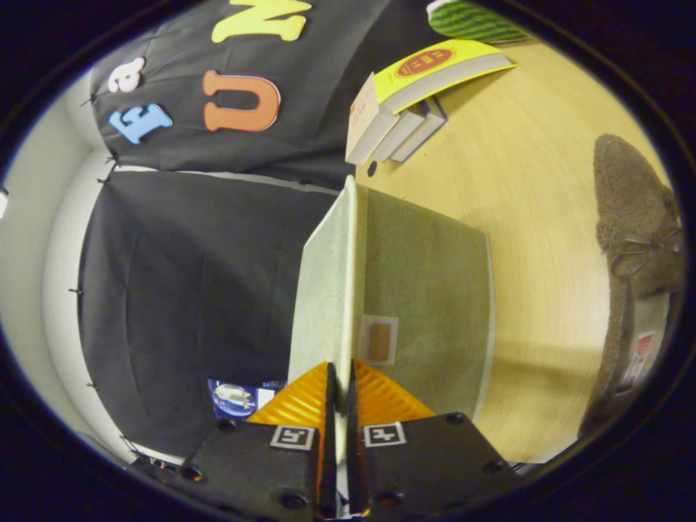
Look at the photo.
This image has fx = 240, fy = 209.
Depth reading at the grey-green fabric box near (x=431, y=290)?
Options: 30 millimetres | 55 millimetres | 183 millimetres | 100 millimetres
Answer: 183 millimetres
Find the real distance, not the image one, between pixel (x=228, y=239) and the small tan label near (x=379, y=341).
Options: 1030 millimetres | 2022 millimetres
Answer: 1030 millimetres
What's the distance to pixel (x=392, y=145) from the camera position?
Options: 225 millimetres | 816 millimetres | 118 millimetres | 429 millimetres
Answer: 429 millimetres
